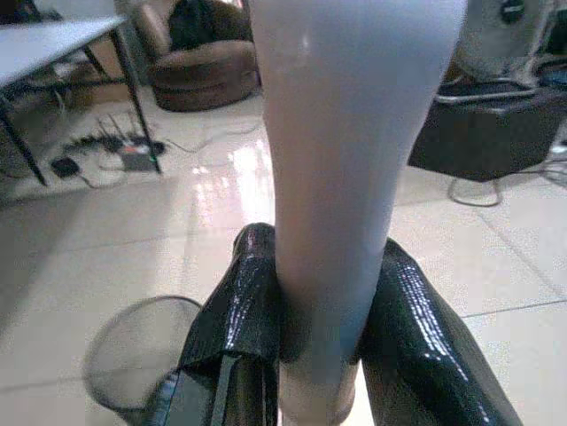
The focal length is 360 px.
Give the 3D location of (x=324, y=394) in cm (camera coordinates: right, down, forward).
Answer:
(0.9, 4.1, 8.3)

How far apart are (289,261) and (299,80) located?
3.6cm

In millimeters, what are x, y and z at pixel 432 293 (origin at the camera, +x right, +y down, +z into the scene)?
(25, 14, 63)

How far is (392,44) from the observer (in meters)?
0.064

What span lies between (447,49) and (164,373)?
0.919m

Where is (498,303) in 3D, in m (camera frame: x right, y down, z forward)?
(0.560, 0.238, 0.960)

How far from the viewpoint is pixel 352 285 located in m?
0.061

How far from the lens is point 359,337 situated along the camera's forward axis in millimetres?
72

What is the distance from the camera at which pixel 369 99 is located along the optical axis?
0.071 metres

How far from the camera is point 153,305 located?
740mm

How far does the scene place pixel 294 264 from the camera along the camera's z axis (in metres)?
0.061

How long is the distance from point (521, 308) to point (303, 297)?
1101mm

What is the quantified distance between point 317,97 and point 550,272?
1234 millimetres

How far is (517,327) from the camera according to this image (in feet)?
2.965

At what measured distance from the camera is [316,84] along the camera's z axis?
70mm

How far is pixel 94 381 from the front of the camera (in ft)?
2.088
